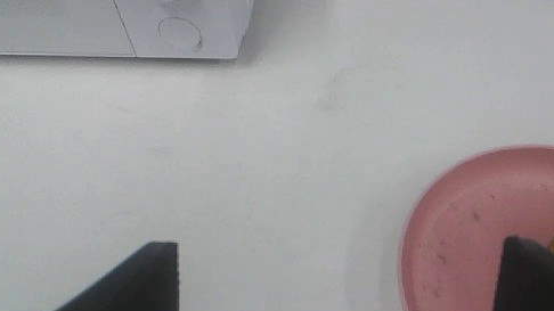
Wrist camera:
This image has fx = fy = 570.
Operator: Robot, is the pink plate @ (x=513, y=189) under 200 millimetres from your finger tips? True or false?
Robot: false
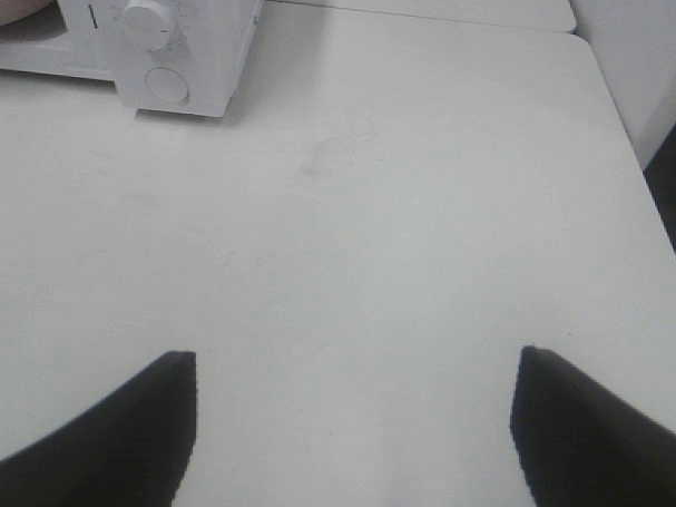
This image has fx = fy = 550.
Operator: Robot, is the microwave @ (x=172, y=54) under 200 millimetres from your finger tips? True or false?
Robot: false
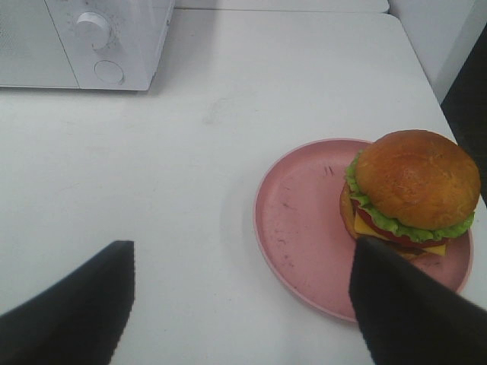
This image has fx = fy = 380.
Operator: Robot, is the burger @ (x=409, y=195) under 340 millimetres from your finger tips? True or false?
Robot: true
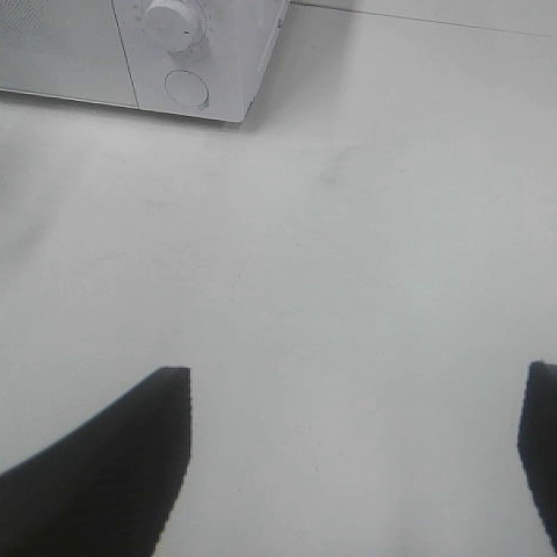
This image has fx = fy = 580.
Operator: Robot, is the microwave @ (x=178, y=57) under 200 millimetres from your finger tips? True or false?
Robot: false
